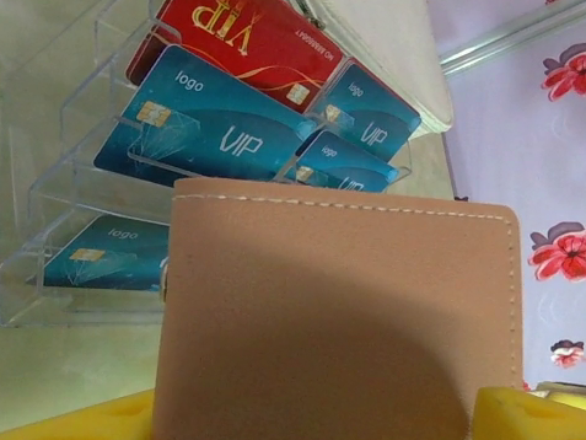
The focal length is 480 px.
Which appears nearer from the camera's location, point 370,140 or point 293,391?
point 293,391

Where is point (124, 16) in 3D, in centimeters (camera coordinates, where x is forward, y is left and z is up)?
(28.0, 9.4, 11.4)

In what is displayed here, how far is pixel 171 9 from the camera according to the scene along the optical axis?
167 mm

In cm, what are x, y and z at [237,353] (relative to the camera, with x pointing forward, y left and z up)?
(7.6, 0.9, -2.1)

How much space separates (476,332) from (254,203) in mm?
51

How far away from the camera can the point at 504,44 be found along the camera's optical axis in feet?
2.51

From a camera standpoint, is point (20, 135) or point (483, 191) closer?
point (20, 135)

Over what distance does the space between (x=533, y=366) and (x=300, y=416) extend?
687 millimetres

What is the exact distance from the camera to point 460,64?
2.654 feet

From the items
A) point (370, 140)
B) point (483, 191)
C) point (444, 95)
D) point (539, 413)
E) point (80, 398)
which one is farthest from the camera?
point (483, 191)

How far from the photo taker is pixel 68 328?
8.09 inches

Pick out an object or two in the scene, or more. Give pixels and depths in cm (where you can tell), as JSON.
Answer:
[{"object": "clear plastic rack", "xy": [21, 230]}, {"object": "flat pinkish-brown leather card holder", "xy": [340, 328], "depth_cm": 8.2}]

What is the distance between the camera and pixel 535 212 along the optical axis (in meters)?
0.69

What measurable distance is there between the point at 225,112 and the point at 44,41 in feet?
0.35

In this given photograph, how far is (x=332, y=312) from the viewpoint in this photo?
0.268 ft

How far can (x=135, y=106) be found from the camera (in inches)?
6.78

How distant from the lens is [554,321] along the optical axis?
647mm

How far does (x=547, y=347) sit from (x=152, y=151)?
0.65 metres
